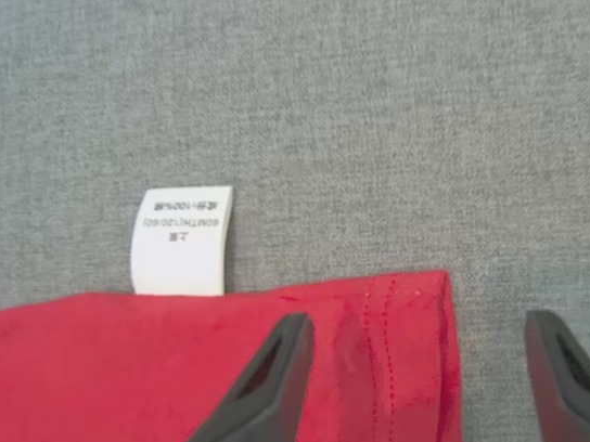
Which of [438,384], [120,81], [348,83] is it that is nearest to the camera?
[438,384]

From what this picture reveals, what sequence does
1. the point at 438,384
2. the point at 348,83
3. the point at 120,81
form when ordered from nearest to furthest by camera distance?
the point at 438,384 → the point at 348,83 → the point at 120,81

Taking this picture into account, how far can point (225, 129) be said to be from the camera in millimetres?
160

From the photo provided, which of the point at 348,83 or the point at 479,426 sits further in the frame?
the point at 348,83

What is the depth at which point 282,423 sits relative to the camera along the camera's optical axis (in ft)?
0.275

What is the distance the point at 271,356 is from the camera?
0.307 feet

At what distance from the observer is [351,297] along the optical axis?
136mm

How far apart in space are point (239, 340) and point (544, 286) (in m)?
0.081

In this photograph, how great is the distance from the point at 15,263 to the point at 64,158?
3.5 centimetres

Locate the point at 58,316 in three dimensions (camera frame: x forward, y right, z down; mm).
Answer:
(159, -65, 27)

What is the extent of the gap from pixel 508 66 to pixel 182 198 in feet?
0.311

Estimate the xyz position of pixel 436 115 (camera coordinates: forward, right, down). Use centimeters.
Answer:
(14.2, 3.7, -2.8)

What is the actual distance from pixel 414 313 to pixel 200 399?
6.4 centimetres

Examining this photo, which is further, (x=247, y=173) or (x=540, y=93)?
(x=247, y=173)

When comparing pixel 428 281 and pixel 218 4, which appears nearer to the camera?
pixel 428 281

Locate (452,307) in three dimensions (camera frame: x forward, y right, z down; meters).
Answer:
(0.132, 0.040, 0.022)

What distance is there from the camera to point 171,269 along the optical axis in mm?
153

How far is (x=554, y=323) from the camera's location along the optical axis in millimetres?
93

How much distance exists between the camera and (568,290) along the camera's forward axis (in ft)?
0.414

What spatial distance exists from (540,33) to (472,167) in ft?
0.130

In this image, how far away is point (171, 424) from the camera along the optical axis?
0.149 meters

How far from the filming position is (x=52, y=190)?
17.6cm
